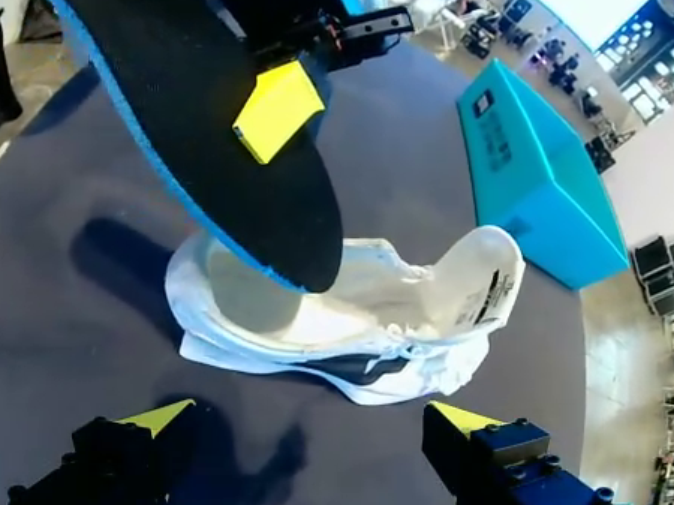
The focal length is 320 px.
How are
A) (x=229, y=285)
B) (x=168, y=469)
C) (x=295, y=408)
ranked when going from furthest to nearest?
(x=295, y=408), (x=229, y=285), (x=168, y=469)

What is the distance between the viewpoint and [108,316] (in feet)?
0.675

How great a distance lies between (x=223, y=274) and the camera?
16.8 cm

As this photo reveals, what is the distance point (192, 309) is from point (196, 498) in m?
0.161

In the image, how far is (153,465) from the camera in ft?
0.190

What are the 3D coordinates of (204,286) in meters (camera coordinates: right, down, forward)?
(-0.068, 0.017, 0.152)

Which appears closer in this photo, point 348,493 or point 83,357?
point 83,357

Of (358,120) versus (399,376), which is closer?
(399,376)

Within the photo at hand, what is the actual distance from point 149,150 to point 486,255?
16.8 cm

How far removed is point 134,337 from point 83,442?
0.615 ft

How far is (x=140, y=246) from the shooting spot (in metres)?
0.241

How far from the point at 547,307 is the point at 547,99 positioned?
5.556 metres

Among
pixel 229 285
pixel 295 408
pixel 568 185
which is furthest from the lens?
pixel 568 185

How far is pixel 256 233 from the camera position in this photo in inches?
4.29

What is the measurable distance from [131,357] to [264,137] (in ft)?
0.667

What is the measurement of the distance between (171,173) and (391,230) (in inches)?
11.79

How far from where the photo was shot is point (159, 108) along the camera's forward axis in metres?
0.073

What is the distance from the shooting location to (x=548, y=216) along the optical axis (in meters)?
0.360

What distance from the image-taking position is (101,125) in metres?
0.275

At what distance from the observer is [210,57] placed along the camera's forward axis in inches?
3.68

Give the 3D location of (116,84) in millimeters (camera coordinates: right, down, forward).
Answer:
(-56, -47, 59)

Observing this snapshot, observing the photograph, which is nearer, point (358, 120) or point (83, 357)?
point (83, 357)

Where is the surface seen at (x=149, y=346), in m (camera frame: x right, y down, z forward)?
(-0.149, 0.072, 0.210)
